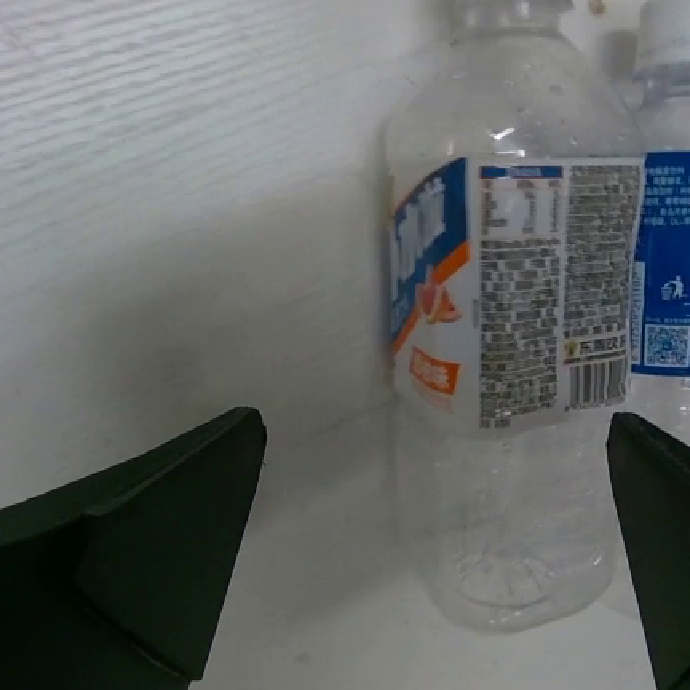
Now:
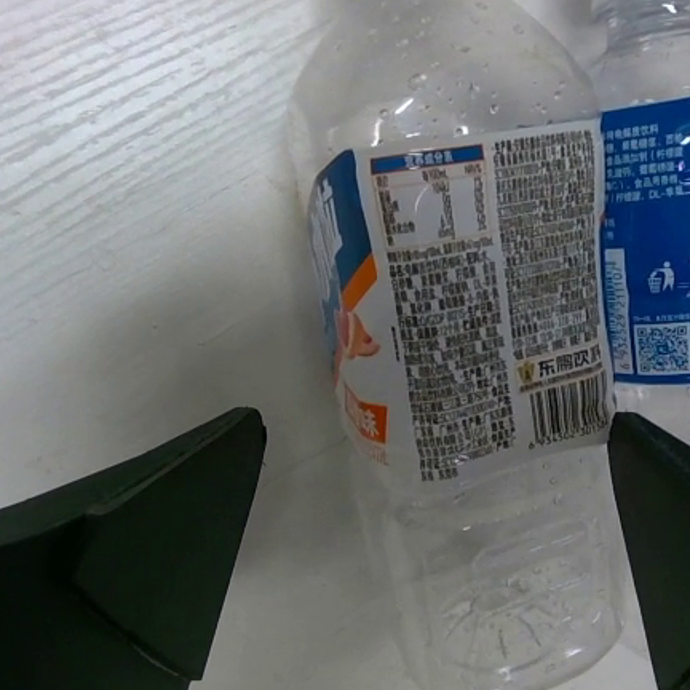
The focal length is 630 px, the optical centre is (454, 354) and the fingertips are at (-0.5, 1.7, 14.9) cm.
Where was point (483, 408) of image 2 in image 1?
[536, 373]
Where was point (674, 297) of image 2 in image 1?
[681, 305]
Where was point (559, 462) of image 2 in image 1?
[585, 426]
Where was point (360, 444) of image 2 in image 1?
[423, 397]
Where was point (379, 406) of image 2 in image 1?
[452, 363]
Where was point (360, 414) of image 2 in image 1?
[431, 370]
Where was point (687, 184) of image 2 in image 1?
out of view
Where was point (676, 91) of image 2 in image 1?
out of view
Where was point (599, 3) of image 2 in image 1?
[641, 68]
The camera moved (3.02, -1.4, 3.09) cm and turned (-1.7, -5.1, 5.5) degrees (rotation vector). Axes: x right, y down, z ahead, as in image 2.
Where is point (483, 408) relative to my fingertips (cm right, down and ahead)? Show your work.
Match in image 1: (536, 373)
Lens distortion: small
Corrected for the turn = (536, 373) rotated by (1.7, 5.1, -5.5) degrees = (594, 344)
Shift in x = 594 - 483 = 111 px
Pixels from centre = 594 - 454 = 140 px
Depth = (focal length · move right - pixels from centre · move ahead) / shift = (630 · 3.02 - 140 · 3.09) / 111 = (1902.6 - 432.6) / 111 = 1470 / 111 = 13.2 cm
Right of the camera = (x - centre x) · depth / focal length = (483 - 454) · 13.2 / 630 = 0.6 cm
Down from the camera = (y - centre y) · depth / focal length = (408 - 354) · 13.2 / 630 = 1.1 cm
From the fingertips = (right, down, depth) - fingertips = (0.6, 1.1, 13.2) - (-0.5, 1.7, 14.9) = (1.1, -0.6, -1.7) cm
Would the fingertips close on that exact spot? maybe
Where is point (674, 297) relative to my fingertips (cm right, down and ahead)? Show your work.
Match in image 1: (681, 305)
Lens distortion: small
Corrected for the turn = (681, 305) rotated by (1.7, 5.1, -5.5) degrees = (740, 259)
Shift in x = 740 - 674 = 66 px
Pixels from centre = 740 - 454 = 286 px
Depth = (focal length · move right - pixels from centre · move ahead) / shift = (630 · 3.02 - 286 · 3.09) / 66 = (1902.6 - 883.74) / 66 = 1018.86 / 66 = 15.4 cm
Right of the camera = (x - centre x) · depth / focal length = (674 - 454) · 15.4 / 630 = 5.4 cm
Down from the camera = (y - centre y) · depth / focal length = (297 - 354) · 15.4 / 630 = -1.4 cm
From the fingertips = (right, down, depth) - fingertips = (5.4, -1.4, 15.4) - (-0.5, 1.7, 14.9) = (5.9, -3.1, 0.5) cm
Would the fingertips close on that exact spot? no
